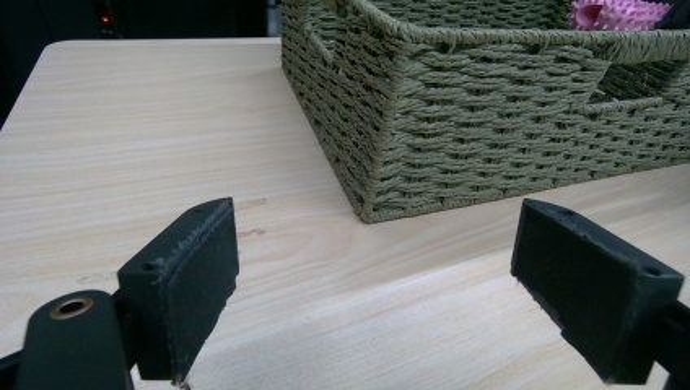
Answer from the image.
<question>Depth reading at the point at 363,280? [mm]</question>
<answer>208 millimetres.</answer>
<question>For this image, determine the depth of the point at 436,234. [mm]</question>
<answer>240 millimetres.</answer>
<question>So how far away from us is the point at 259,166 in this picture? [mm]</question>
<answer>271 millimetres.</answer>
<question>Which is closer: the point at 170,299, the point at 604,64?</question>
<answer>The point at 170,299.</answer>
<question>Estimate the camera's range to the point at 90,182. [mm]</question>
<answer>240 millimetres.</answer>
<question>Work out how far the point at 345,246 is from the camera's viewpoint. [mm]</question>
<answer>224 millimetres.</answer>
